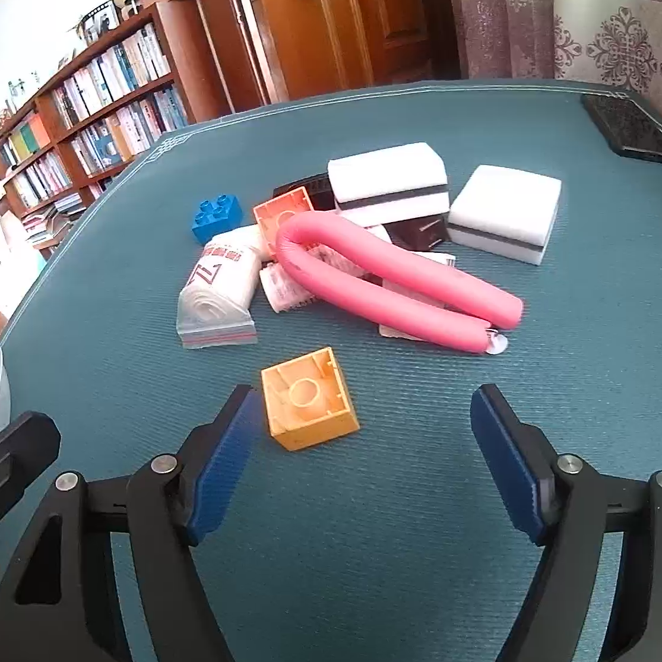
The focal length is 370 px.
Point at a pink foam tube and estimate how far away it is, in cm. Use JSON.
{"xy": [489, 307], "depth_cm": 14.7}
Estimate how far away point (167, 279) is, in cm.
24.2
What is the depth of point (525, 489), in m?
0.067
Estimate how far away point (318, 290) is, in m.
0.163
